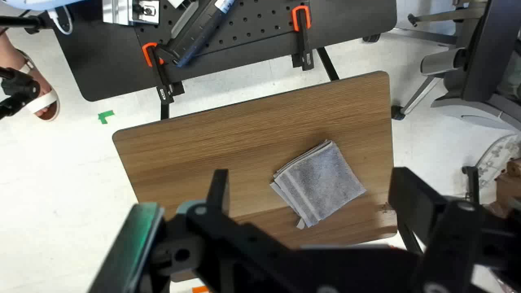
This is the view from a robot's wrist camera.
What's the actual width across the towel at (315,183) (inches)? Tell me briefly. Width-wise, the towel at (315,183) comes in at 7.0 inches.
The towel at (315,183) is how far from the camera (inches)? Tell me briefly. Relative to the camera, the towel at (315,183) sits at a depth of 29.1 inches.
